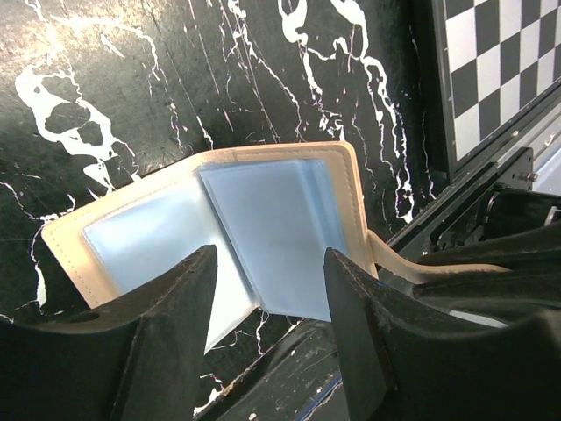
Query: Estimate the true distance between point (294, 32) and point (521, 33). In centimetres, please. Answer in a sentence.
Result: In the real scene, point (294, 32) and point (521, 33) are separated by 23.1 centimetres, point to point.
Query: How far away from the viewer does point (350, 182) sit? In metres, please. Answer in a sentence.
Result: Relative to the camera, point (350, 182) sits at a depth of 0.131 metres.
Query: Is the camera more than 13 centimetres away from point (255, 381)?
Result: Yes
